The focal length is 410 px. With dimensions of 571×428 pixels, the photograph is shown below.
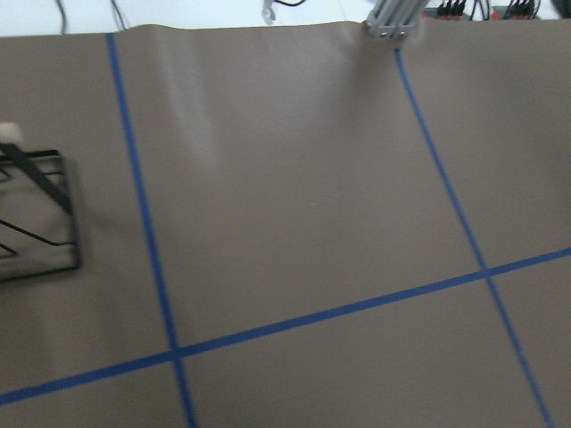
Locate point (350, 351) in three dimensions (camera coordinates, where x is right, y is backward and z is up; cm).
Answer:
(7.2, -46.4, -15.3)

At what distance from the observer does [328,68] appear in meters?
0.577

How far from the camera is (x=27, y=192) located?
464mm

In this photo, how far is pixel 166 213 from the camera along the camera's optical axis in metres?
0.481

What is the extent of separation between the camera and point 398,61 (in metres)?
0.599

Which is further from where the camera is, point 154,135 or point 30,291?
point 154,135

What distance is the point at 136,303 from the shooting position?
1.464 feet

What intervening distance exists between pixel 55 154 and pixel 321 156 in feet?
1.044

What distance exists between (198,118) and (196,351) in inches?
11.09

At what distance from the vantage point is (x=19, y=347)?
1.371ft

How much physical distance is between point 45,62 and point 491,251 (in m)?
0.611

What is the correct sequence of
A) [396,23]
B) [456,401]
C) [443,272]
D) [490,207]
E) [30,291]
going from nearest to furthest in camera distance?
1. [30,291]
2. [456,401]
3. [443,272]
4. [490,207]
5. [396,23]

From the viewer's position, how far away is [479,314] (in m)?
0.500

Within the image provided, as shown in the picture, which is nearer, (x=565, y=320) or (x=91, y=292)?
(x=91, y=292)

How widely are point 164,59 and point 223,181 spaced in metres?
0.187

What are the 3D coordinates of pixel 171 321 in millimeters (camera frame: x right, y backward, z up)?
(-123, -447, -114)

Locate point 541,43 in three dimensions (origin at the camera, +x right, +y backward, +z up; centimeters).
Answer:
(40.8, -65.7, 27.6)

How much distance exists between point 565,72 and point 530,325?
1.342ft

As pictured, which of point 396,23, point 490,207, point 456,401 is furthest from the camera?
point 396,23

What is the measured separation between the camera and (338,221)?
51.0 cm

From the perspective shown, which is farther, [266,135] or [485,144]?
[485,144]

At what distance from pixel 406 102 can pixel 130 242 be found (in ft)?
1.339

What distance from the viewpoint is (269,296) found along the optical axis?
0.470 metres
